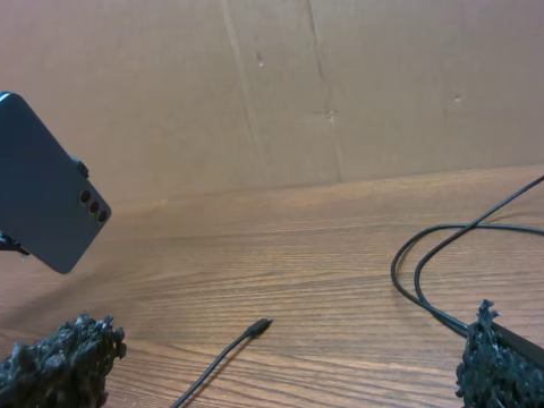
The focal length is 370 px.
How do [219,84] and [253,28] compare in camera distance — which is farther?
[219,84]

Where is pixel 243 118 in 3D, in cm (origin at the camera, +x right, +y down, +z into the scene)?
(-5.0, -15.3, 66.1)

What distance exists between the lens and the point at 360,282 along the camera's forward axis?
0.392 m

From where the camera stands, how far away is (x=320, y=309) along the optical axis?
0.373 metres

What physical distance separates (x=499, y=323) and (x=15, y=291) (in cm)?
66.4

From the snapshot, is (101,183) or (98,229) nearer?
(98,229)

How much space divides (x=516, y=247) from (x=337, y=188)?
30.1cm

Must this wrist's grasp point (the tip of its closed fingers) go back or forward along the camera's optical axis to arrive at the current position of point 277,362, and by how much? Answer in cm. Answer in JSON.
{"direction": "forward", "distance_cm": 23.4}

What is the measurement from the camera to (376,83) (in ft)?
1.818

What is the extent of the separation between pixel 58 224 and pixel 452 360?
34.3 centimetres

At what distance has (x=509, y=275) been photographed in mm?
342

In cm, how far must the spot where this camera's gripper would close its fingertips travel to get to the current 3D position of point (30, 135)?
27.2

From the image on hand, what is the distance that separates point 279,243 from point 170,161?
35.6 centimetres

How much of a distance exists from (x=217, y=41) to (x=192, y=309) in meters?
0.433

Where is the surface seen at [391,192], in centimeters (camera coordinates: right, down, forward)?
(18.6, -1.8, 56.1)

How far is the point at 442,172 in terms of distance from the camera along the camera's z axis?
0.574m

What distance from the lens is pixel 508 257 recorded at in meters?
0.364

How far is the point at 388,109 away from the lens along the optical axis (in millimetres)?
565

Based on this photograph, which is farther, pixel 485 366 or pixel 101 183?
pixel 101 183

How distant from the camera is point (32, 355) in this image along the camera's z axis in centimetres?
7.1

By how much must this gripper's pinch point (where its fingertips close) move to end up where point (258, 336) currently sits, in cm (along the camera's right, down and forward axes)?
(-1.7, 9.6, 26.9)

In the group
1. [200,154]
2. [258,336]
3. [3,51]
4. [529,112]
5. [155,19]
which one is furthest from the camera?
[3,51]

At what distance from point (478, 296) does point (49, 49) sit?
0.849 m

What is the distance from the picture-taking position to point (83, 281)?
565 mm

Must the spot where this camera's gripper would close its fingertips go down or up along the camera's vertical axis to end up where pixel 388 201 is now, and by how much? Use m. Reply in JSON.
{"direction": "up", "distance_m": 0.039}

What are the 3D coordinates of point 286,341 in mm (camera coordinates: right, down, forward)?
(14, 130, 346)

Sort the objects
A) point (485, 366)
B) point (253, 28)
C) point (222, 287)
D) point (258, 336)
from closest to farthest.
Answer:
point (485, 366) → point (258, 336) → point (222, 287) → point (253, 28)
